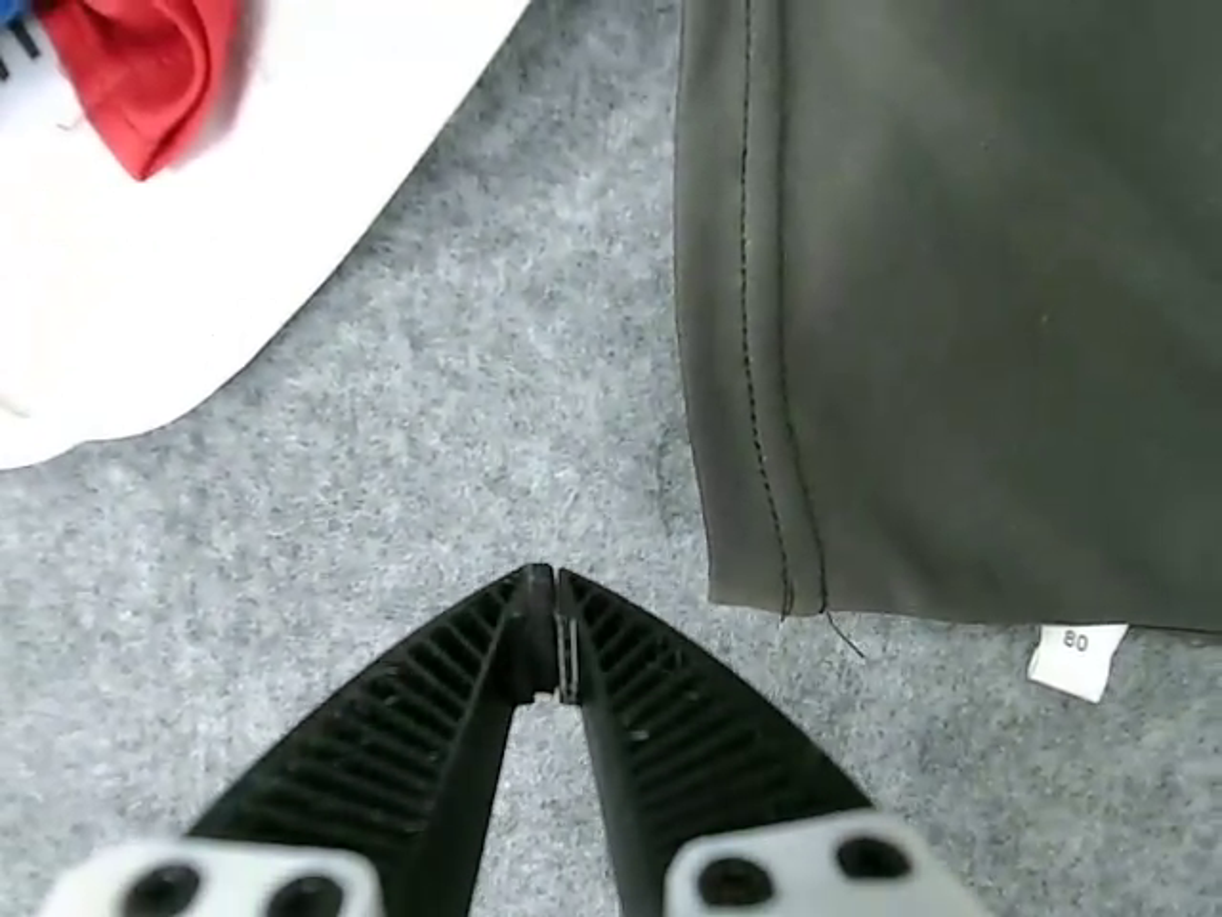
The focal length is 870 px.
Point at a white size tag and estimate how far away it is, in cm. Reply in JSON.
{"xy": [1070, 660], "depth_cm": 16.9}
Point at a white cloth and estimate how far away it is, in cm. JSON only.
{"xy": [174, 287], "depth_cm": 15.3}
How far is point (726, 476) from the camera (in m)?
0.161
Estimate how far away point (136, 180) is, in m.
0.144
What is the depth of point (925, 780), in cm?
17.7
